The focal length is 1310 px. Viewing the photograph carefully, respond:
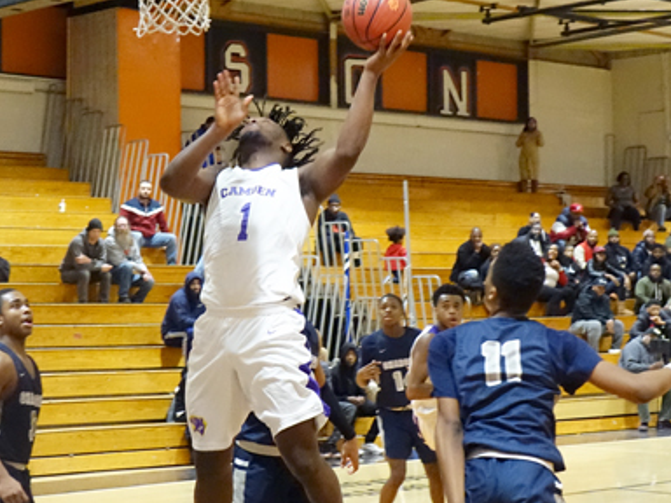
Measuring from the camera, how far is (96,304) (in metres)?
15.0

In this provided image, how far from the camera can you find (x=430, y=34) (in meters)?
24.3

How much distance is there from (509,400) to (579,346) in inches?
12.2

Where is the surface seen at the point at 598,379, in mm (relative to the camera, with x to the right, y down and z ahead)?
(828, 404, 4125)

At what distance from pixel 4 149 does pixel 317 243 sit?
6.22 metres

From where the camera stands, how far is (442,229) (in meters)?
21.3

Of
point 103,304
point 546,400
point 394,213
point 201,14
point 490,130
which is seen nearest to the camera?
point 546,400

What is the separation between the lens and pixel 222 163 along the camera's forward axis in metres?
5.47

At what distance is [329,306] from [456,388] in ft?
38.6

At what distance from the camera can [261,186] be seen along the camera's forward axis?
5.00m

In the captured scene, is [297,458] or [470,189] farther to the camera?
[470,189]

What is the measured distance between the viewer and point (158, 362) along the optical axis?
14.6 meters

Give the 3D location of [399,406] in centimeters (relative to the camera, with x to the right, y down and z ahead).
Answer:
(44, 107, 911)

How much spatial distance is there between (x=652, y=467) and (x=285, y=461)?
30.3ft

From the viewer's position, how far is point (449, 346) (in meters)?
4.38

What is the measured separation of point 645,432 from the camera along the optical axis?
17.0 metres

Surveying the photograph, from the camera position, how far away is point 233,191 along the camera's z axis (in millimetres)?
5016

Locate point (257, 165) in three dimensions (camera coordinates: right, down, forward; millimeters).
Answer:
(-305, -339, 5157)

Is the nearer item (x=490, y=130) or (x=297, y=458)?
(x=297, y=458)

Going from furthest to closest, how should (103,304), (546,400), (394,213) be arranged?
1. (394,213)
2. (103,304)
3. (546,400)

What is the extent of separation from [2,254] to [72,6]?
5388 mm

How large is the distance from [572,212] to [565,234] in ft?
3.25

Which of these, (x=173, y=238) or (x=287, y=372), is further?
(x=173, y=238)
